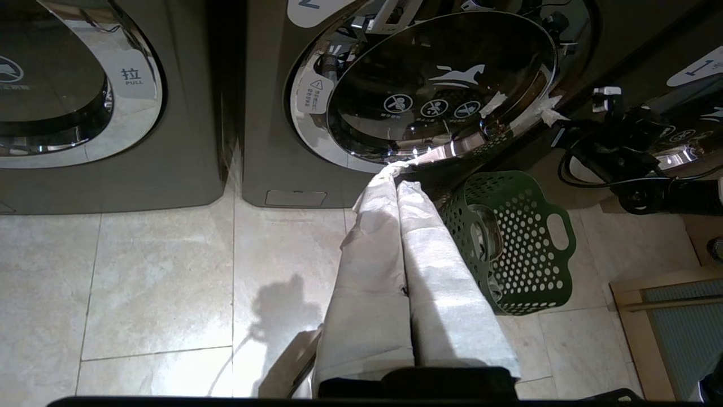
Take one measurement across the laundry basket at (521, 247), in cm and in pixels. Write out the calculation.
Actual size ≈ 42.2 cm
Edge pixels: (482, 173), (552, 307)
Size in pixels = √((552 − 482)² + (307 − 173)²) = 151 px
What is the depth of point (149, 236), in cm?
104.0
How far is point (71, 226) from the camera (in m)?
0.994
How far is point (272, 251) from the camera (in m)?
1.118
